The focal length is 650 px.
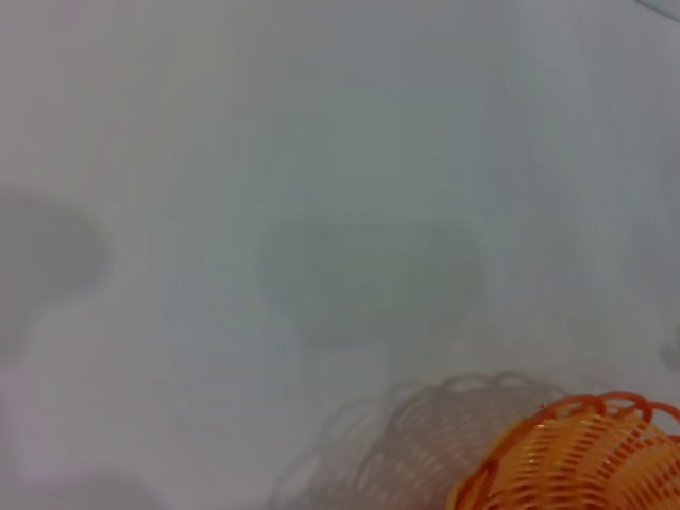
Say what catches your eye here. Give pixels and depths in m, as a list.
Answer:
- basket [580,457]: 0.256 m

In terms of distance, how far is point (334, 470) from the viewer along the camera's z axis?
222mm

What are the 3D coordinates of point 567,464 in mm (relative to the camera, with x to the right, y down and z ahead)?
(91, 81, 254)

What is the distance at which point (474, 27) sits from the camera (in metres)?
0.339

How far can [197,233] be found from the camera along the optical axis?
21.6 cm

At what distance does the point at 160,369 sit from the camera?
198mm

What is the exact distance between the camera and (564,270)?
328 mm

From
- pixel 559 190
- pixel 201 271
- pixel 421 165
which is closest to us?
pixel 201 271

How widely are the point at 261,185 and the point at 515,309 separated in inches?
5.35

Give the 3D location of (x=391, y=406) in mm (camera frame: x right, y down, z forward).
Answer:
(22, 56, 242)

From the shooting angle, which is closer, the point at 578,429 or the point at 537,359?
the point at 578,429

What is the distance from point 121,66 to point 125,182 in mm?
42

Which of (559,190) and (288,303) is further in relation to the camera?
(559,190)

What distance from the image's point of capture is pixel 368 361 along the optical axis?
0.793ft

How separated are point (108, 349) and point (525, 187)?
0.727 feet

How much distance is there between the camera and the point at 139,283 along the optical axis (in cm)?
20.1

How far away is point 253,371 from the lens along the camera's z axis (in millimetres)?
215

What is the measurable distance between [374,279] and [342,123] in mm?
67
